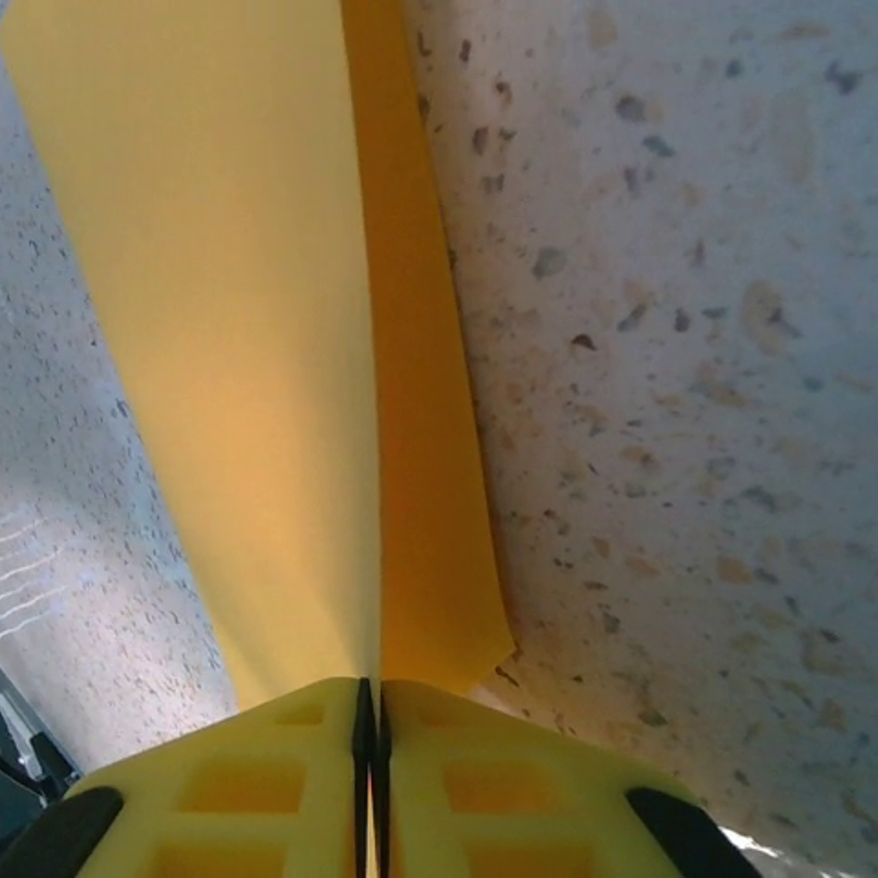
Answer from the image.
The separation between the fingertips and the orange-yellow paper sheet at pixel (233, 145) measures 7.5 centimeters.
